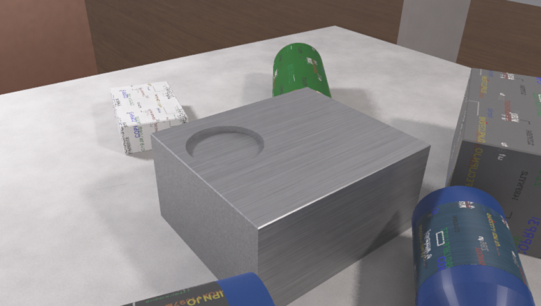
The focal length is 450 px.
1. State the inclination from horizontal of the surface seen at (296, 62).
about 11°
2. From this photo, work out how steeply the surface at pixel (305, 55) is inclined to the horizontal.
about 11°
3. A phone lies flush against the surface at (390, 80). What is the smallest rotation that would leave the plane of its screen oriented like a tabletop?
about 0°
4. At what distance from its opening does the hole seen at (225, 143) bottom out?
about 0.4 cm
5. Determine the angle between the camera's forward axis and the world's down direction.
about 59°
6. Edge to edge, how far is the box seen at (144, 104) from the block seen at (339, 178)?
about 7.5 cm
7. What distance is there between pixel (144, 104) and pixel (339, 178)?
about 22.5 cm
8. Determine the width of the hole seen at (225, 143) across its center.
about 4.6 cm
